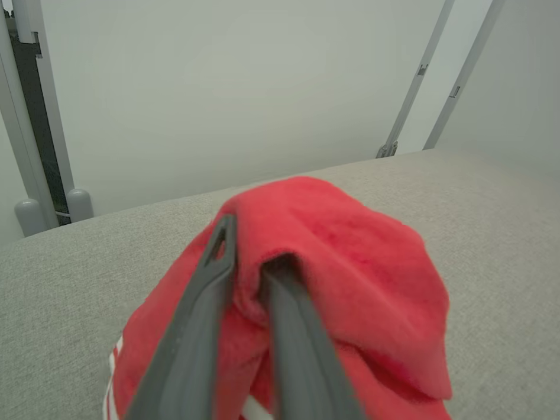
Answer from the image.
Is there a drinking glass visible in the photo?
No, there is none.
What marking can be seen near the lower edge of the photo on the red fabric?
White stripes.
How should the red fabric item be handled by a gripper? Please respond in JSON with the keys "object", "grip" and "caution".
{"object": "red fabric item", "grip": "pinch a fold firmly between the fingers", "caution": "lift slowly so that the soft material does not slip or snag"}
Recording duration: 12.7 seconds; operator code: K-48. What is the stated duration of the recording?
12.7 seconds.
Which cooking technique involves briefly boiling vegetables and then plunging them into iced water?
Blanching.
Quick one: the point seen at [19, 293] or pixel [184, 42], which is farther out from the camera?
Pixel [184, 42]
